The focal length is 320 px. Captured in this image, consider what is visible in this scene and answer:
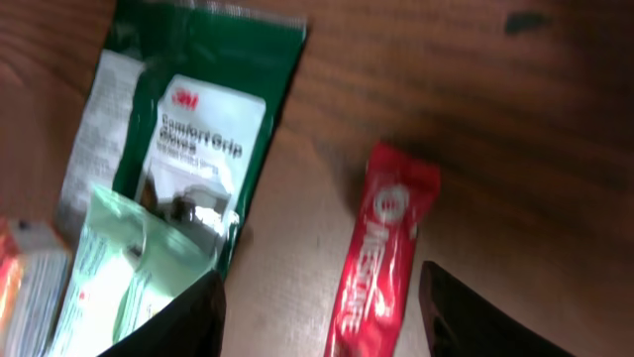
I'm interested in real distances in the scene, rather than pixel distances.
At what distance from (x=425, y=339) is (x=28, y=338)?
201 mm

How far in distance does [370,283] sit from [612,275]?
0.085 m

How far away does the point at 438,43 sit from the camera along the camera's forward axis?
13.6 cm

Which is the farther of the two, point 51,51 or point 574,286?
point 51,51

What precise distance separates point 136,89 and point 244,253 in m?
0.111

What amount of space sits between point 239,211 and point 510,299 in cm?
12.5

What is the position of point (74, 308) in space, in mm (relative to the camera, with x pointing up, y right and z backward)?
(-64, -116, -155)

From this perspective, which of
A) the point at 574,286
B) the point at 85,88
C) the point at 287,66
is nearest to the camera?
the point at 574,286

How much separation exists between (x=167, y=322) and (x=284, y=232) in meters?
0.095

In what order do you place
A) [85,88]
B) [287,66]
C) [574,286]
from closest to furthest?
[574,286], [287,66], [85,88]

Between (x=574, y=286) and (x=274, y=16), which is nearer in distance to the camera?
(x=574, y=286)

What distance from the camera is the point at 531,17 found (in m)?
0.125

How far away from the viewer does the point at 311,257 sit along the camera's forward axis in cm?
15.4

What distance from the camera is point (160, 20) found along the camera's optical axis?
18.6 cm

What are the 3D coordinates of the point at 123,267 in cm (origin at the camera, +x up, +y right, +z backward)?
(-4.1, -8.6, -14.4)

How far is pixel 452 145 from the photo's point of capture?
13.3cm

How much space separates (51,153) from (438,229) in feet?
0.840

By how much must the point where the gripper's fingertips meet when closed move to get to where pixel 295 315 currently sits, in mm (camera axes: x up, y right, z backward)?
(-32, -9, -61)

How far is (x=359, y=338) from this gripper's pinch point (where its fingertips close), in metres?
0.051

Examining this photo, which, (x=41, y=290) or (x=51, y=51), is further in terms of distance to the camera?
(x=51, y=51)

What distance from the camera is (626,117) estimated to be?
0.114m

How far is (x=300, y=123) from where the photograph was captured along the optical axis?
157 millimetres

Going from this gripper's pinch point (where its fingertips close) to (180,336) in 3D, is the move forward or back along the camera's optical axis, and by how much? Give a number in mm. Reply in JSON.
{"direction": "back", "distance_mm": 26}

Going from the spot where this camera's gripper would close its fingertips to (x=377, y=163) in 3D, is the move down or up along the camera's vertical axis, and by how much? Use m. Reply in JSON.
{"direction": "up", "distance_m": 0.041}

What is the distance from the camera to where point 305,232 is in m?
0.155

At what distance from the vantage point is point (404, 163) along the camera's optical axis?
0.428 ft

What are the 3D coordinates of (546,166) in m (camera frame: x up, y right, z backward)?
(0.004, 0.089, -0.122)
